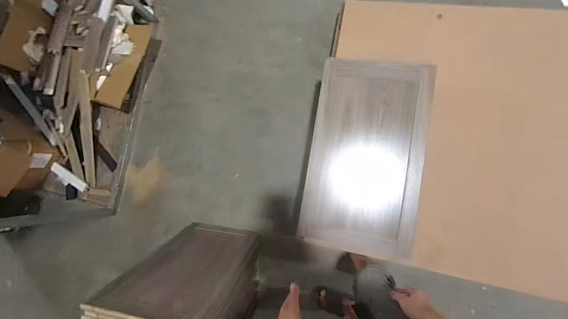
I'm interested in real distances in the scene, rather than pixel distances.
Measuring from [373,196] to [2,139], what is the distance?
1.95 metres

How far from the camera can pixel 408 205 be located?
917 millimetres

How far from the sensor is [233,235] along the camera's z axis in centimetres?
137.9

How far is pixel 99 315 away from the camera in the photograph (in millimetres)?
835

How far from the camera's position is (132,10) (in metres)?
1.52

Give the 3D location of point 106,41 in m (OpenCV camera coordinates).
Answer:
(-0.957, -0.637, 1.457)

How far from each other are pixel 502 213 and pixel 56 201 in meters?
2.43

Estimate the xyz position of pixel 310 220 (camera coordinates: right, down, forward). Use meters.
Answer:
(0.096, 0.220, 0.972)

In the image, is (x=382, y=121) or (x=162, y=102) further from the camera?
(x=162, y=102)

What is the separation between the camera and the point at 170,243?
1272mm

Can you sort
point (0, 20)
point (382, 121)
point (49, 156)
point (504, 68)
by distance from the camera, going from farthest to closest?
point (49, 156), point (0, 20), point (504, 68), point (382, 121)

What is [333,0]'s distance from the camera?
1530 millimetres

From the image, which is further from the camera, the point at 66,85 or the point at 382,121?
the point at 66,85

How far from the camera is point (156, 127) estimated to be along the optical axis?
5.417ft

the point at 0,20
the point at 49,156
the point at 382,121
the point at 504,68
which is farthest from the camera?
the point at 49,156

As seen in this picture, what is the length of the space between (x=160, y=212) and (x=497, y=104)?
69.22 inches

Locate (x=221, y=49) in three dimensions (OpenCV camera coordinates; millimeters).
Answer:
(-354, -624, 1528)

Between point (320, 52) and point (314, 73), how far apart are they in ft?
0.42

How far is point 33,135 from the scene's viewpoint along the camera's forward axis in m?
1.61

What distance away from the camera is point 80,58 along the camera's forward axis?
1.49 metres

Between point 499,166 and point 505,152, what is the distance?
0.193ft

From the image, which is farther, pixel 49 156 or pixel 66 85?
pixel 49 156

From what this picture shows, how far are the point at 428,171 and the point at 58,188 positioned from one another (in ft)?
7.23
